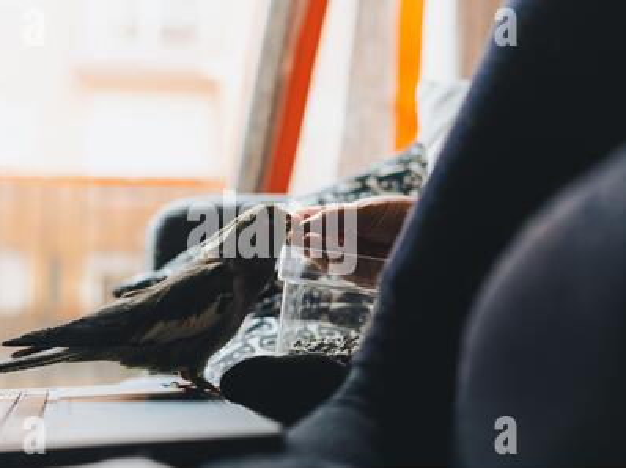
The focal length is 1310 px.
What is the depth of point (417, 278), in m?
0.794
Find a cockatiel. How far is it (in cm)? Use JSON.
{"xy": [169, 308], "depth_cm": 99.6}
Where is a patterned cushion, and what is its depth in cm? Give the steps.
Position in the image: (342, 192)
Edges: (209, 377), (414, 145)
Apparent size = sqrt((414 - 209)^2 + (377 - 145)^2) = 310 px
Actual size: about 35.4 cm
Depth = focal length * actual size / apparent size = 1310 * 35.4 / 310 = 149.6 cm
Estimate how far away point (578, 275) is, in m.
0.665
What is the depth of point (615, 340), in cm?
65.2
